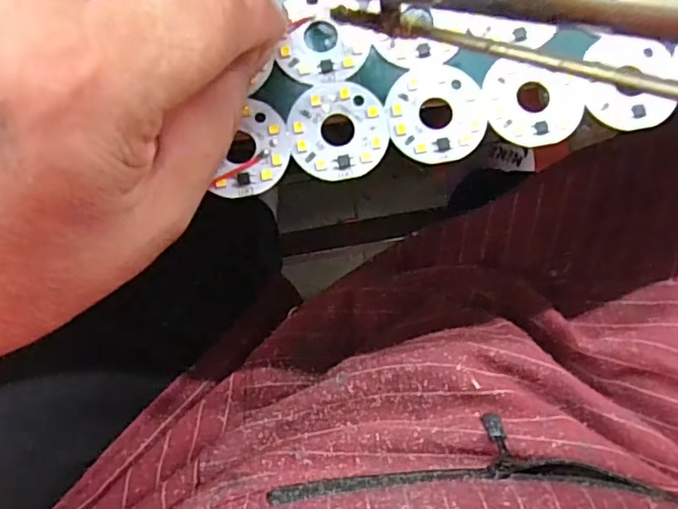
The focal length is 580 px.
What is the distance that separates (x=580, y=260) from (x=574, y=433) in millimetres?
109

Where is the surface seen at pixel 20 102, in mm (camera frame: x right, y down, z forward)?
(-56, -27, 102)

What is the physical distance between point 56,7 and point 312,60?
0.089m

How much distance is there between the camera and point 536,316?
289 millimetres

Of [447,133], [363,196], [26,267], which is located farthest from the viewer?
[363,196]

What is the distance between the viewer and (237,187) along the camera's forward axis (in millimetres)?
176

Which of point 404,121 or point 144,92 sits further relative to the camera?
point 404,121

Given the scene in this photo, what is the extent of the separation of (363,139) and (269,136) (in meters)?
0.029

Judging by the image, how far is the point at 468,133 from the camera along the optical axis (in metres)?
0.178

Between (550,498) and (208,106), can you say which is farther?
(550,498)

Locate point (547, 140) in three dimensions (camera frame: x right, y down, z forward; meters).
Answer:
(0.064, -0.035, 0.178)

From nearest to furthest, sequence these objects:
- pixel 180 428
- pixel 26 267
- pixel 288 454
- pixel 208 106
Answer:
pixel 26 267 → pixel 208 106 → pixel 288 454 → pixel 180 428

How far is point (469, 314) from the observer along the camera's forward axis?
11.51 inches

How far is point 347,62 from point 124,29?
0.271 ft

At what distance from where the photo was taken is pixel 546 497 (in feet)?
0.644

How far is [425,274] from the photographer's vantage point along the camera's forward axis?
1.075 feet

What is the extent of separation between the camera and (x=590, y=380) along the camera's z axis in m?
0.280

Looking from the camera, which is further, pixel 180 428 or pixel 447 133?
pixel 180 428

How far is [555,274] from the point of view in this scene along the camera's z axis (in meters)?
0.319

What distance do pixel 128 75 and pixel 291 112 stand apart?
0.235 ft

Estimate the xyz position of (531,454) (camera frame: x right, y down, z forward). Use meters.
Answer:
(0.078, 0.081, 0.235)

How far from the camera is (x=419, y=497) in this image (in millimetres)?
191

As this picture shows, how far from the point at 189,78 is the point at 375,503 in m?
0.142
